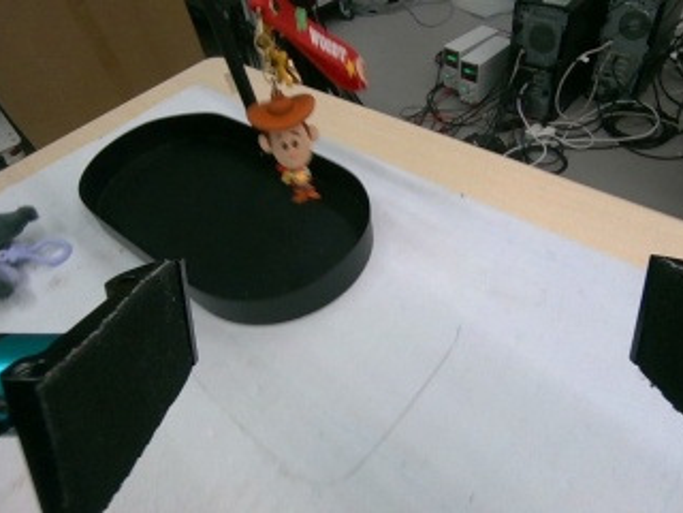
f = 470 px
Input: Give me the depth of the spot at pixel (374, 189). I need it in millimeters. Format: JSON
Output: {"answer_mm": 399}
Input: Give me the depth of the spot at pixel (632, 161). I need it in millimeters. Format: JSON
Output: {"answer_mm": 1274}
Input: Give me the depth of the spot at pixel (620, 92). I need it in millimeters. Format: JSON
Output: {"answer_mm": 1412}
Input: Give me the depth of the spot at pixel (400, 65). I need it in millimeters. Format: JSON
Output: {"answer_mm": 1859}
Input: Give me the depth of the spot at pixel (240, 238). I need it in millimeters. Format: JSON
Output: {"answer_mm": 384}
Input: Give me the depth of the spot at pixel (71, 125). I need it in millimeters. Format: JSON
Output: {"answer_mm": 1700}
